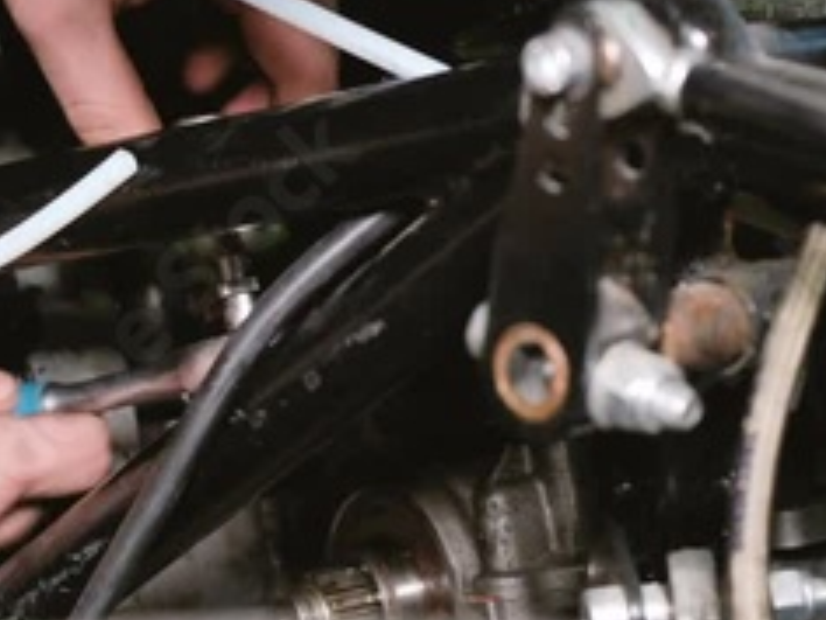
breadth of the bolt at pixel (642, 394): 2 centimeters
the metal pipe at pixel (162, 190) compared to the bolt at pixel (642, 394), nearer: the bolt
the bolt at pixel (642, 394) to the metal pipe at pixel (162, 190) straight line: 18 centimeters
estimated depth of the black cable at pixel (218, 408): 66 centimeters
